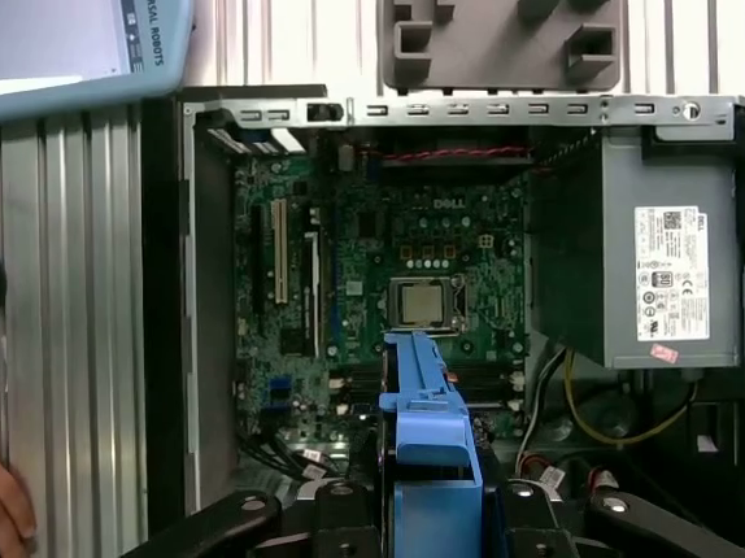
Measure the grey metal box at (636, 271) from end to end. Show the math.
Actual size ≈ 13.5 cm
Opposite edges: (636, 134), (636, 367)
Size in pixels = 367 - 134 = 233 px
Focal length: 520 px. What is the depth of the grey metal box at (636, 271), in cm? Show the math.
Distance from the camera = focal length · actual size / size in pixels = 520 · 13.5 / 233 = 30.1 cm
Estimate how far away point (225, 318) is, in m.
0.41
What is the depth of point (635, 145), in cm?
29.4
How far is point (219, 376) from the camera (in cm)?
38.5
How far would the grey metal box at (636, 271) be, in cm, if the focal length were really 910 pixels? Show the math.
Distance from the camera = focal length · actual size / size in pixels = 910 · 13.5 / 233 = 52.7 cm
